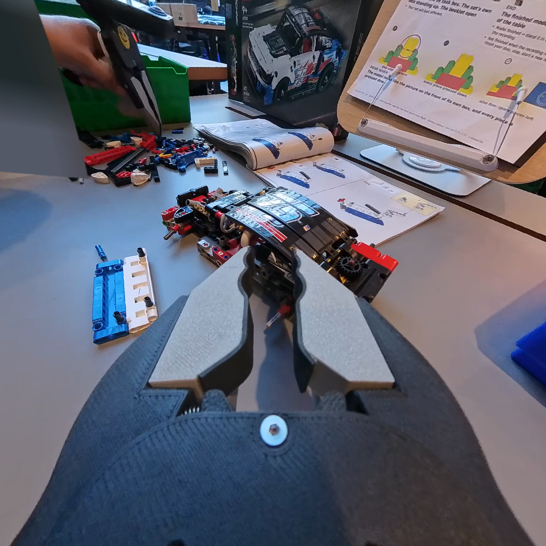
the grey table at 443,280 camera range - 25.3 centimeters.
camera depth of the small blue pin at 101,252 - 23.9 centimeters.
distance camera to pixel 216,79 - 78.6 centimeters.
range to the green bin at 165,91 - 50.2 centimeters.
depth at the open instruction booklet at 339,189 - 37.6 centimeters.
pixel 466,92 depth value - 32.9 centimeters.
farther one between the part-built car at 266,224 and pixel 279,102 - Pixel 279,102.
